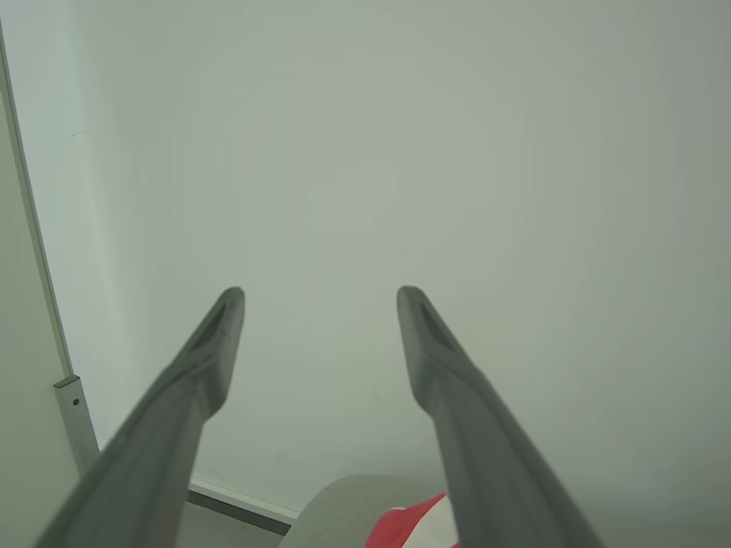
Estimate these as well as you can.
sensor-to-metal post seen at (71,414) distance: 635 millimetres
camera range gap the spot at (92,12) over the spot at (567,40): 154 millimetres
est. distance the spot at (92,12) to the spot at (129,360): 665 millimetres
